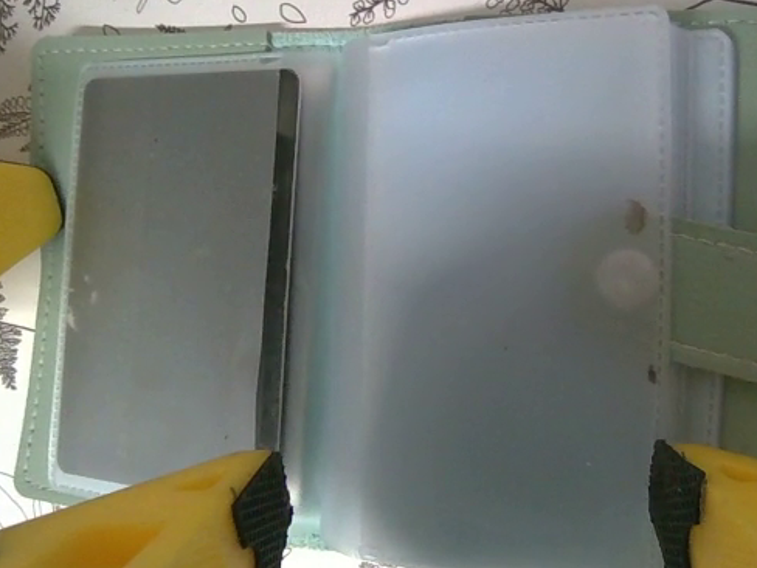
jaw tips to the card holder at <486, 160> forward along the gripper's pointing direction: 0.035 metres
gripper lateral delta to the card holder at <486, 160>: right: 0.003 metres
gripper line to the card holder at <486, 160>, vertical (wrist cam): up: 0.040 metres
